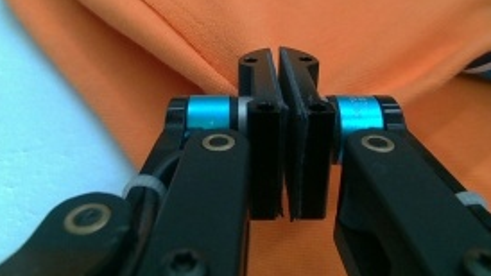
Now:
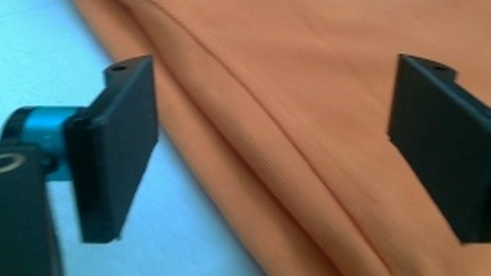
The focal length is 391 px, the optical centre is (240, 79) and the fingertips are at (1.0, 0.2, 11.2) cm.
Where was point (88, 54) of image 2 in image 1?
[29, 64]
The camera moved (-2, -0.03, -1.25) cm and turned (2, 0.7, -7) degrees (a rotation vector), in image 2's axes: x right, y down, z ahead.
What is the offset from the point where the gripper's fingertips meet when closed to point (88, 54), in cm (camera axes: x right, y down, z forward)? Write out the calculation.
Match in image 1: (29, 64)
Lens distortion: small
With the camera's turn undone = (29, 64) rotated by (-2, -0.7, 7) degrees = (26, 52)
Disparity in x = 26 - 88 = -62 px
Pixels from centre = 26 - 240 = -214 px
Depth = (focal length * move right - pixels from centre * move ahead) / disparity = (391 * (-2) - (-214) * (-1.25)) / (-62) = (-782 - 267.5) / (-62) = -1049.5 / (-62) = 16.9 cm
Right of the camera = (x - centre x) * depth / focal length = (88 - 240) * 16.9 / 391 = -6.6 cm
Down from the camera = (y - centre y) * depth / focal length = (54 - 79) * 16.9 / 391 = -1.1 cm
Offset = (right, down, depth) - fingertips = (-6.6, -1.1, 16.9) - (1.0, 0.2, 11.2) = (-7.6, -1.3, 5.7) cm
Would closing now pinch that exact spot? no
